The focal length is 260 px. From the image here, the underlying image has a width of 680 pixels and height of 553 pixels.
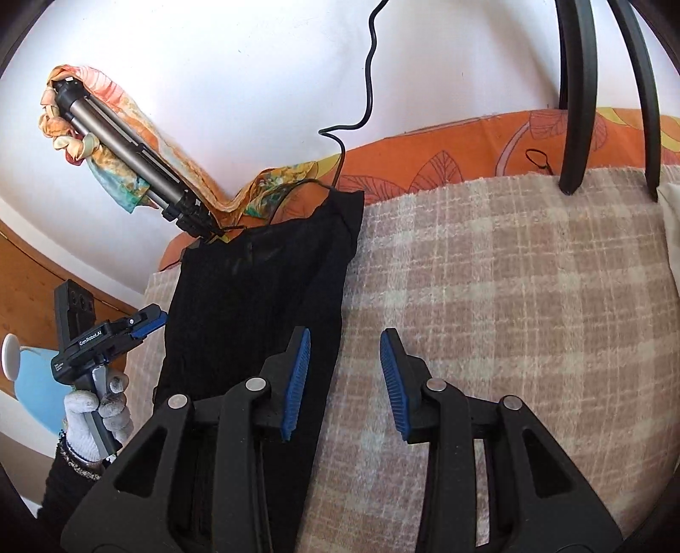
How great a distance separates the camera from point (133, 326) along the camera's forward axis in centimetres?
21.6

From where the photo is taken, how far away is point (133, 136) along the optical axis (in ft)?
0.644

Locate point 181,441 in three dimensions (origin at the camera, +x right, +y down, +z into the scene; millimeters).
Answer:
(-44, 46, 51)

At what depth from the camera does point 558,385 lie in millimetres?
77

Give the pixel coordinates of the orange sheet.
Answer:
[446, 158]

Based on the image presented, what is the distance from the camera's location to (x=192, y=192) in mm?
268

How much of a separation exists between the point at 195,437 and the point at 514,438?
9.1 cm

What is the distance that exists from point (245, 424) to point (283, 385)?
2.4 centimetres

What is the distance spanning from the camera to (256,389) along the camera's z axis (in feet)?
0.250

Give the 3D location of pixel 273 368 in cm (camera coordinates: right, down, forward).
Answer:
(-2.6, 3.6, 9.2)

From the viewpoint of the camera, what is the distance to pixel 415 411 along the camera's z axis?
6.6cm

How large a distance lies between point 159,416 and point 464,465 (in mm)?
84

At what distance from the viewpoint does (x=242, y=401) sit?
0.225ft

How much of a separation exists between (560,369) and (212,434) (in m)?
0.136

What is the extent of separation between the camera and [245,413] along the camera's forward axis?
0.064 meters
